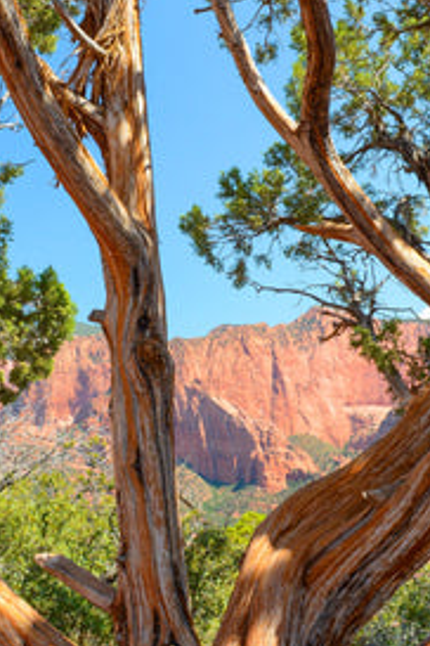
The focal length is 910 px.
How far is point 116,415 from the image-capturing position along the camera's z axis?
13.7ft

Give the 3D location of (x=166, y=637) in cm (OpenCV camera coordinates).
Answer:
(-20, 131, 389)

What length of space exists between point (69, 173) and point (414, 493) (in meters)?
2.21

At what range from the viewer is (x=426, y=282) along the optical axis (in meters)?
4.53

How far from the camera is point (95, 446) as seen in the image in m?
11.3

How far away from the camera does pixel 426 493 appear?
434 centimetres

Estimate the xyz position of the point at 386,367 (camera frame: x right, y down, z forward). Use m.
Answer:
(1.28, 0.33, 6.72)

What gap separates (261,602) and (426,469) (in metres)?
1.03

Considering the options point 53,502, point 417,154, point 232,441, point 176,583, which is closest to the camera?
point 176,583

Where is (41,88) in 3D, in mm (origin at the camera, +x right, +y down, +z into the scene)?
(-735, -995, 3839)

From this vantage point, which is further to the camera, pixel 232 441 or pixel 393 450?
pixel 232 441

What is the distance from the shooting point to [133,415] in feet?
13.4

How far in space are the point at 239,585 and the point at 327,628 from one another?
50 cm

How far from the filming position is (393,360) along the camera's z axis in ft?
22.5

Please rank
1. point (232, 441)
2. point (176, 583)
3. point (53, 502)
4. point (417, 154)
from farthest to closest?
point (232, 441) → point (53, 502) → point (417, 154) → point (176, 583)

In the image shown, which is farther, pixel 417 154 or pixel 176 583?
pixel 417 154

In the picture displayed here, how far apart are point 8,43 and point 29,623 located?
251cm

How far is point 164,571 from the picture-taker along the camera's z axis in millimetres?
3967

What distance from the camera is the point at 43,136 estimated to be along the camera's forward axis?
12.8ft

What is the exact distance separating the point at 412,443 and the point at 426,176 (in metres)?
2.78

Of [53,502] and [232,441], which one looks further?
[232,441]

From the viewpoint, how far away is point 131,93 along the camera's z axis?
175 inches

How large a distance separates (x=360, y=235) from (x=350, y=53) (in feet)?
10.8
